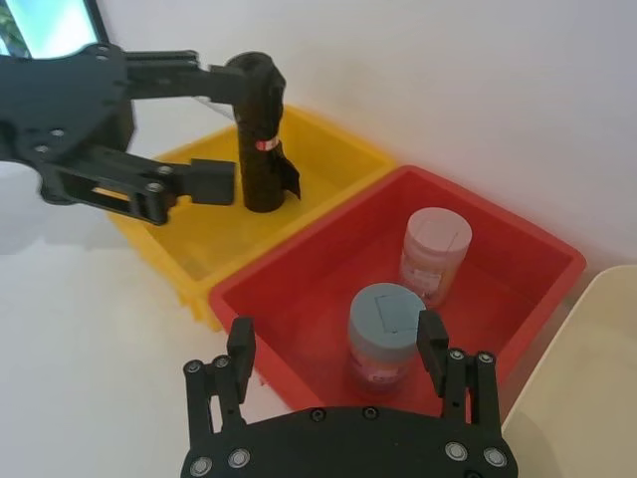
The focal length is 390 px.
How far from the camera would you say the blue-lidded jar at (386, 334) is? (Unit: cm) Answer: about 23.8 centimeters
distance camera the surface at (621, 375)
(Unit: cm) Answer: about 30.6 centimeters
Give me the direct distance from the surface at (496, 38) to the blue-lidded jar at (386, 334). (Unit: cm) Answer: about 23.8 centimeters
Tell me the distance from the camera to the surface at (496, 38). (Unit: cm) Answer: about 29.6 centimeters
